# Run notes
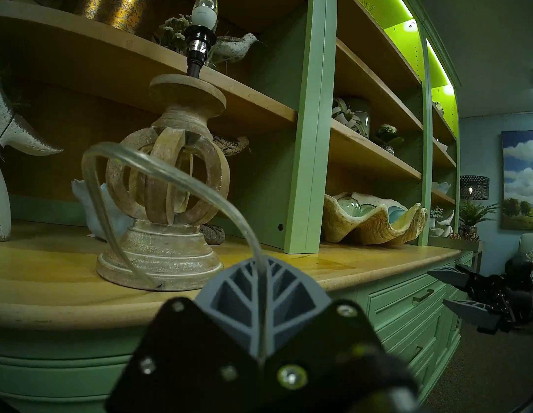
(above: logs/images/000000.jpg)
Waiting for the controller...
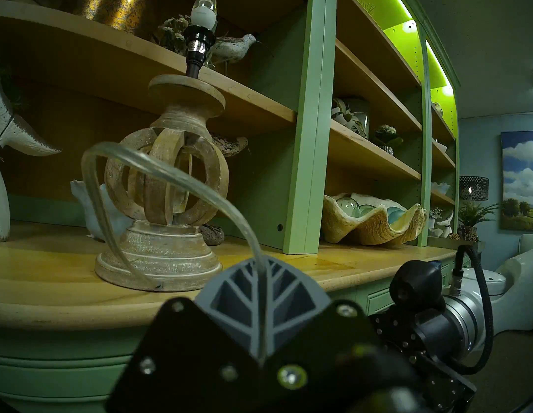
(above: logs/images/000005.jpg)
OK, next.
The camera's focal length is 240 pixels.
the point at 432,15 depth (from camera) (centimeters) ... 134.3
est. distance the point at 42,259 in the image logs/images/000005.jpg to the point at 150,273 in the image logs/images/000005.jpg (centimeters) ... 14.6
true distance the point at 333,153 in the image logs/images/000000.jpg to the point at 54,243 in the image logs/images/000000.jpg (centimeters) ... 85.0
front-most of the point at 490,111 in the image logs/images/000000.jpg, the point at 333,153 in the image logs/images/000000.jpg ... point at 333,153 in the image logs/images/000000.jpg
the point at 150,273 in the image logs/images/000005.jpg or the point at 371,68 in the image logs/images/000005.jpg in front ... point at 150,273 in the image logs/images/000005.jpg
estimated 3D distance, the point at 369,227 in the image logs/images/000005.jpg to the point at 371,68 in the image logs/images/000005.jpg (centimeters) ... 82.2
